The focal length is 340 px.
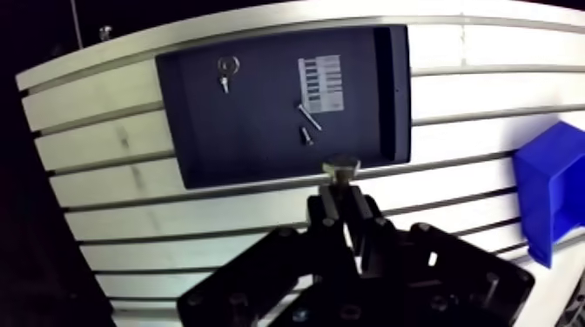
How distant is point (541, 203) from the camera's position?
0.934ft

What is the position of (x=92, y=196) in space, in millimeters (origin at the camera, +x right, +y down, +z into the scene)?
(-213, 34, 337)

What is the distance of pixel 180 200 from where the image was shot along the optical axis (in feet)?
1.12

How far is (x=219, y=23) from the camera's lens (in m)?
0.27

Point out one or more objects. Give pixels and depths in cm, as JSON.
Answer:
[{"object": "label", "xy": [320, 85], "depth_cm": 28.6}, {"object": "dark tray", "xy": [252, 130], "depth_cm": 30.2}]

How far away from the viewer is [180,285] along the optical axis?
0.39 m

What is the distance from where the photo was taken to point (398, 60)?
0.837 feet

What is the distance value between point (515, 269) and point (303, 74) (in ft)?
0.75

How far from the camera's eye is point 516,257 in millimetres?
388

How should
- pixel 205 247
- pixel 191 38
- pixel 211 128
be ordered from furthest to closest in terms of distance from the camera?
pixel 205 247 → pixel 211 128 → pixel 191 38

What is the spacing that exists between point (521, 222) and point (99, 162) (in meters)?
0.53

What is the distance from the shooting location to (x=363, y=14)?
0.27m

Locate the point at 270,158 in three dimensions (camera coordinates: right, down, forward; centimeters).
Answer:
(-0.9, -0.8, 31.3)

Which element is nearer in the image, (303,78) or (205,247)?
(303,78)

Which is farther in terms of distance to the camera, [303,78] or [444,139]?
[444,139]

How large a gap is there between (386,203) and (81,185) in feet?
1.11

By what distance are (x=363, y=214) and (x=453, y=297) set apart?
0.07 m

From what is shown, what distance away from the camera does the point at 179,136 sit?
0.930 ft
